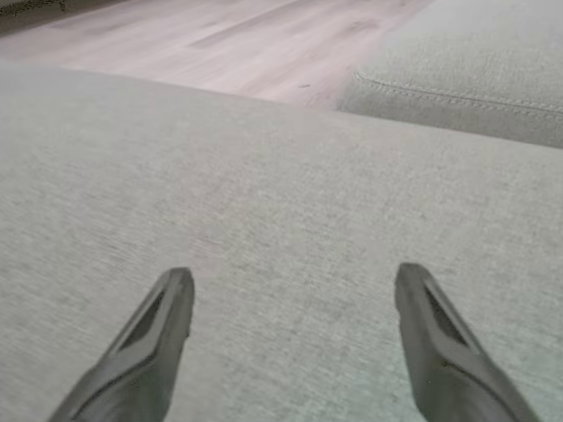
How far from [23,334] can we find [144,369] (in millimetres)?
89

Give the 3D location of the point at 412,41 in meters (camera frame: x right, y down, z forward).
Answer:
(0.133, -0.171, 0.515)

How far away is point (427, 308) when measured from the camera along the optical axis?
9.0cm

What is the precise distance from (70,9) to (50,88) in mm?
2361

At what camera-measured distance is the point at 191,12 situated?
2237 mm

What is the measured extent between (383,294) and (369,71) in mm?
386

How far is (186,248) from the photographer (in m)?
0.179

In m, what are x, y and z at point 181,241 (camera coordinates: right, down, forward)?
(-0.037, 0.011, 0.184)

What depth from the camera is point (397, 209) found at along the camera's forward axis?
19.7 centimetres

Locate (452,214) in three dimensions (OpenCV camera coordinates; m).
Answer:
(0.067, 0.001, 0.195)

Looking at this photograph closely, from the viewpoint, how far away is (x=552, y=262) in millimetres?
168

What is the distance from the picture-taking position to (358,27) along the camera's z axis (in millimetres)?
1928

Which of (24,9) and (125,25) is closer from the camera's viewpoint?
(125,25)

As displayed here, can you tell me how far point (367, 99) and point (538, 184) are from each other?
0.286m

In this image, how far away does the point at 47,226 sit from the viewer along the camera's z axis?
19.7 cm

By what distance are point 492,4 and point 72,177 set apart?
536mm

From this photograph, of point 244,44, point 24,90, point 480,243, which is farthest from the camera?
point 244,44

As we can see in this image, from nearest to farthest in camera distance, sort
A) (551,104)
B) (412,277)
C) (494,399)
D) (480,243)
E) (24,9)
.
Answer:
(494,399) < (412,277) < (480,243) < (551,104) < (24,9)

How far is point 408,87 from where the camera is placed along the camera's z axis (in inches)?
18.34

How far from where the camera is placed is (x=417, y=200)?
0.204 meters

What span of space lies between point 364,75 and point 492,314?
1.276 ft

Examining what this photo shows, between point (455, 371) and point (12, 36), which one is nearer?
point (455, 371)
